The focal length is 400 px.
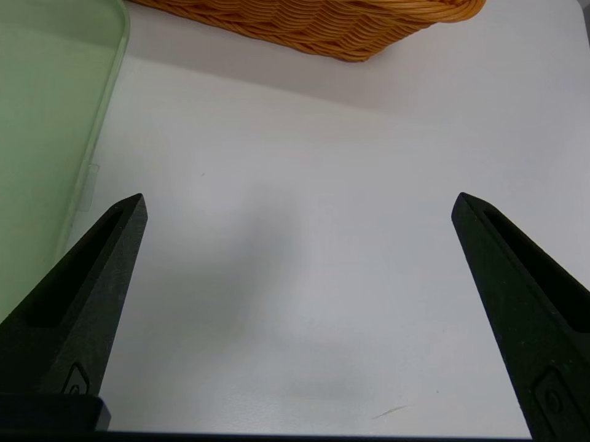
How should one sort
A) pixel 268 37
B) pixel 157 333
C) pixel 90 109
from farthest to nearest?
pixel 268 37 → pixel 90 109 → pixel 157 333

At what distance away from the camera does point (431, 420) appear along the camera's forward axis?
24.0cm

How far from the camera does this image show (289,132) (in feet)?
0.92

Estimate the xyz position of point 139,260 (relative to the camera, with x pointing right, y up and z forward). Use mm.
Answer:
(-90, -23, 223)

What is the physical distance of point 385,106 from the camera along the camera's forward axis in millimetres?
311

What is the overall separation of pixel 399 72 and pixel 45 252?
0.28 metres

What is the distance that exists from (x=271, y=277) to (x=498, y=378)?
0.521ft

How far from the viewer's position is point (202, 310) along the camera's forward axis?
22.3 centimetres

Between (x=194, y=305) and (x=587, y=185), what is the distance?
328mm

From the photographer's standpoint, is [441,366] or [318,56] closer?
[441,366]

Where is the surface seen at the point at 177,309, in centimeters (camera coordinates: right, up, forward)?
(-6.6, -5.0, 22.0)

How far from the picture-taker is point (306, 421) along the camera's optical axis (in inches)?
8.64

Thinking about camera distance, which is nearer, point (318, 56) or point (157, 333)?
point (157, 333)

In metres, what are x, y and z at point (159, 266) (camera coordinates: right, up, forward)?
(-0.079, -0.026, 0.225)

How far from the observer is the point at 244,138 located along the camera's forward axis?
0.878 ft

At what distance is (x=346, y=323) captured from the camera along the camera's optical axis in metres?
0.24

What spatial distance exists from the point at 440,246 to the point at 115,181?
0.22 m

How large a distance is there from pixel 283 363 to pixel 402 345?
0.252ft

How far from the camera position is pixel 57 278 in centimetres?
7.8

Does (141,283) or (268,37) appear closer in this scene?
(141,283)

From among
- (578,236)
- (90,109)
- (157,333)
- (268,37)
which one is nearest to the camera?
(157,333)

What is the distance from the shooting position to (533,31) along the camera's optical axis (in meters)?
0.39

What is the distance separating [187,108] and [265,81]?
0.202 feet
